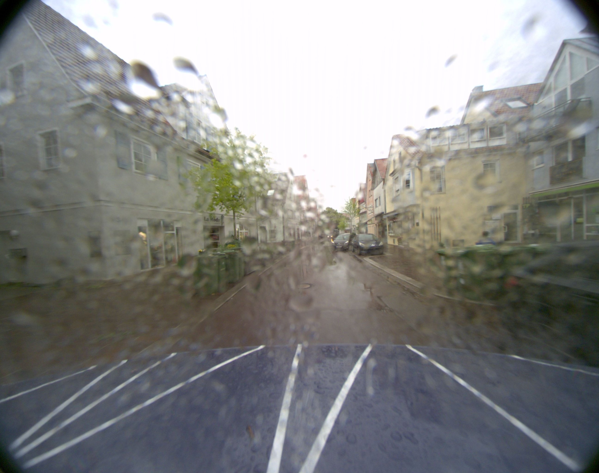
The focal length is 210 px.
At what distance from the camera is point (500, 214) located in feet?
45.0

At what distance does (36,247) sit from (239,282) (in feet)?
25.9

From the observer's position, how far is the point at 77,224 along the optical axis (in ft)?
24.1

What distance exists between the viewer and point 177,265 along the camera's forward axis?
34.0 ft

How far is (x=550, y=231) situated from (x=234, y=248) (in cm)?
1748

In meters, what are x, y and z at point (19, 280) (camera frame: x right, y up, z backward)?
(-11.07, -1.64, -8.29)

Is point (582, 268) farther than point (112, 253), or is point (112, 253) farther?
point (112, 253)

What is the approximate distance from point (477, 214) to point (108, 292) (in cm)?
1991

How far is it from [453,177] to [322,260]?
10581 millimetres

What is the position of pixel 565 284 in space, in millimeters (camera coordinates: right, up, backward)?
(2578, -448, -2049)

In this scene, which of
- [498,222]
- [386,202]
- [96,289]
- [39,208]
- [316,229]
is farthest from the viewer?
[316,229]

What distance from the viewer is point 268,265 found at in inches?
490

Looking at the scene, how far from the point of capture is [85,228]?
7290 mm

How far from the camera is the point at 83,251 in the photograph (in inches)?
289

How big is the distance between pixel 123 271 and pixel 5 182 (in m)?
5.88

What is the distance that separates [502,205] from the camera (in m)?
13.8

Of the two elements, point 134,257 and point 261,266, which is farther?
point 261,266

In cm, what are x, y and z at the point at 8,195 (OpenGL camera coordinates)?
(-1122, 167, -809)

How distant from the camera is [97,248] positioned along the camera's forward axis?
7165mm

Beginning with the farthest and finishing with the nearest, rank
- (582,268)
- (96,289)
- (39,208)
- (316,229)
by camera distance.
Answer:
1. (316,229)
2. (39,208)
3. (96,289)
4. (582,268)

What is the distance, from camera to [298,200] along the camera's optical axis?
37.1 metres

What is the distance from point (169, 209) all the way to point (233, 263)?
5.25 m

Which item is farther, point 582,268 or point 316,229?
point 316,229
